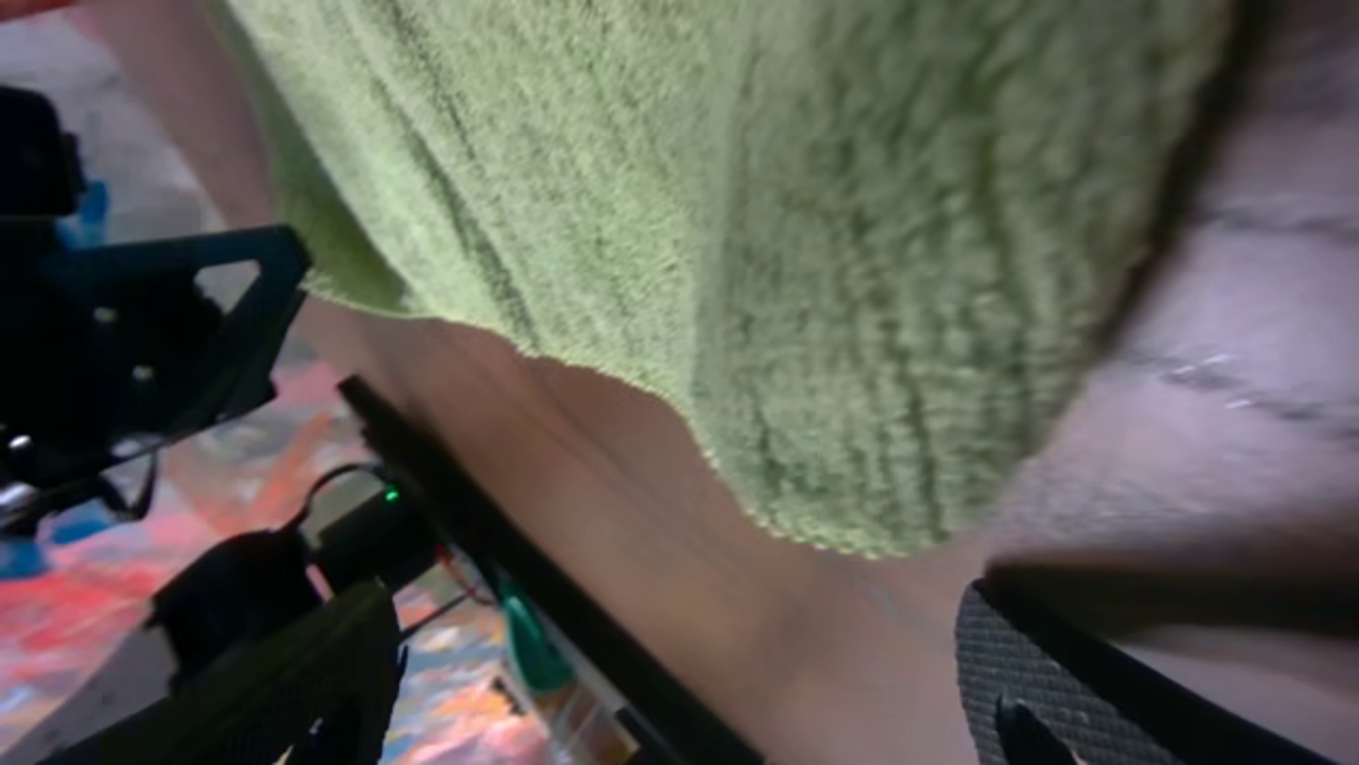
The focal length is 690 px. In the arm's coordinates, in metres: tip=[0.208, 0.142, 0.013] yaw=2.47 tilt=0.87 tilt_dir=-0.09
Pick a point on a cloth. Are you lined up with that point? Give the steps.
Cloth: at (667, 124)
Going straight down, the gripper lands at: (820, 485)
Offset right in the image: about -0.033 m
Offset up in the image: about 0.050 m
Image right, in the arm's axes = (cos(yaw), sin(yaw)) = (cos(2.47), sin(2.47)) = (-0.783, 0.622)
Image up, in the arm's axes = (-sin(yaw), cos(yaw)) = (-0.622, -0.783)
Move = offset right * image right + offset up * image up = -0.033 * (-0.783, 0.622) + 0.050 * (-0.622, -0.783) = (-0.005, -0.060) m
Goal = tip + move = (0.208, 0.142) + (-0.005, -0.060) = (0.203, 0.082) m
Distance to move = sqrt((-0.005)^2 + (-0.060)^2) = 0.060 m
Lined up (within 0.02 m)? 0.060 >= 0.02, so no
